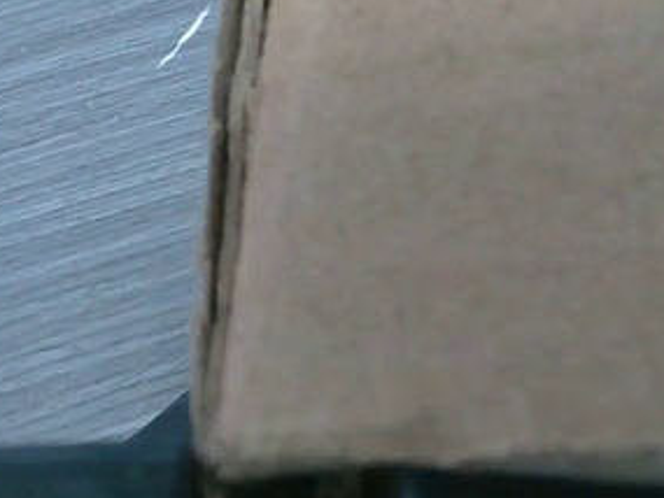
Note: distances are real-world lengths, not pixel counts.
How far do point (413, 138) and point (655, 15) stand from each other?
19mm

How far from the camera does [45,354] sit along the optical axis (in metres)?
0.26

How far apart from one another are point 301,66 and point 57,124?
0.744 feet

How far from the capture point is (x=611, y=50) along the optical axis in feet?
0.20

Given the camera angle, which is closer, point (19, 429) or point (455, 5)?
point (455, 5)

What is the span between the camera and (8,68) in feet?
0.93

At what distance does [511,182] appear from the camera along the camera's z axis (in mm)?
61

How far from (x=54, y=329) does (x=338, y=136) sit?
21.0 centimetres

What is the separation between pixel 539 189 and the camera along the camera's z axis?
60 mm

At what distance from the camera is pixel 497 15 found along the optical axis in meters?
0.07

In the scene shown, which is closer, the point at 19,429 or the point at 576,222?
the point at 576,222

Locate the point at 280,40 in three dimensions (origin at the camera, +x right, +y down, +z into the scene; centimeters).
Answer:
(-0.4, -1.5, 6.7)

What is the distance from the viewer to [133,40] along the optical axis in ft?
0.92

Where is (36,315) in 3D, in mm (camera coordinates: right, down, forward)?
(-83, 18, 259)

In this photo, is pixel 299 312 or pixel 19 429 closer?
pixel 299 312

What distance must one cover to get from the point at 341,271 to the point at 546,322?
1.3 centimetres

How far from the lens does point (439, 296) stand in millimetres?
59

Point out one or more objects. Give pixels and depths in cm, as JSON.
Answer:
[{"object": "cardboard", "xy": [644, 47], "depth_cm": 6.2}]
